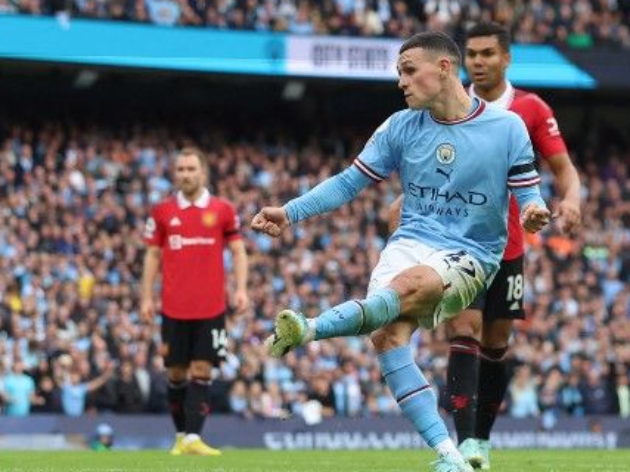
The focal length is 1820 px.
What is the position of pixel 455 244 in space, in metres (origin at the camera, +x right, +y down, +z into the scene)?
(0.76, 0.04, 9.89)

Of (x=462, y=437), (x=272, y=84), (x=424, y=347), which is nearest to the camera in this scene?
(x=462, y=437)

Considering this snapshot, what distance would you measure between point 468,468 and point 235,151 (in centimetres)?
2491

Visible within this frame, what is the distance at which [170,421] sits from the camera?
23440 millimetres

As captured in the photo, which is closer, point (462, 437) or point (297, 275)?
point (462, 437)

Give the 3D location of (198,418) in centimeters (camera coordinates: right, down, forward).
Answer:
(-110, 172, 1714)

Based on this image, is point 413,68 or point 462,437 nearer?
point 413,68

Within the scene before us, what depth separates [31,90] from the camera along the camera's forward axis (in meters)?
33.6

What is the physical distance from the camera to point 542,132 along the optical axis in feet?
41.1

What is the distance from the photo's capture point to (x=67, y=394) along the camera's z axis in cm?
2437

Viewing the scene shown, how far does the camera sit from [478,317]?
41.3 ft

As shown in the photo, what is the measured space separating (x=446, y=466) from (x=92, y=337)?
17.2m

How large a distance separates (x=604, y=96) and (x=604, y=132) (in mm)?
914

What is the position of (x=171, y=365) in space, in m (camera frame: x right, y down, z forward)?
(-1.36, 1.23, 17.29)

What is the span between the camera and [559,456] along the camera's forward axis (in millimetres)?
18201

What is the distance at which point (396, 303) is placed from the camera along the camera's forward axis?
9.42 meters

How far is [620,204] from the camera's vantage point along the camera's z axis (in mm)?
36361

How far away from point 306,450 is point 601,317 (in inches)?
455

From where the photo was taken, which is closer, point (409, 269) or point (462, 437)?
point (409, 269)

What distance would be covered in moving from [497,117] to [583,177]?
27.9 meters

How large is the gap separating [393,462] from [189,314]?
118 inches

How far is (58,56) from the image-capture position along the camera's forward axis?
100 feet

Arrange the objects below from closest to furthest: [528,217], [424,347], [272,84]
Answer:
[528,217] → [424,347] → [272,84]
